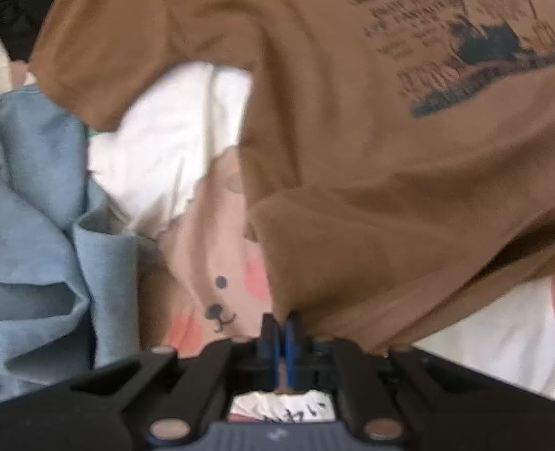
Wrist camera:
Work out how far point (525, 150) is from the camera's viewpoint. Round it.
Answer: 24 centimetres.
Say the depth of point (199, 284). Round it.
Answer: 29 centimetres.
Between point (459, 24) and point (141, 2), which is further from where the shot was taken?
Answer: Point (141, 2).
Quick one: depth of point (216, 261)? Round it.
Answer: 29 centimetres.
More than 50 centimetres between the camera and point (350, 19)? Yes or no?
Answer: No.
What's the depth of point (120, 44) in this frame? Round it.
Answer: 29 centimetres.
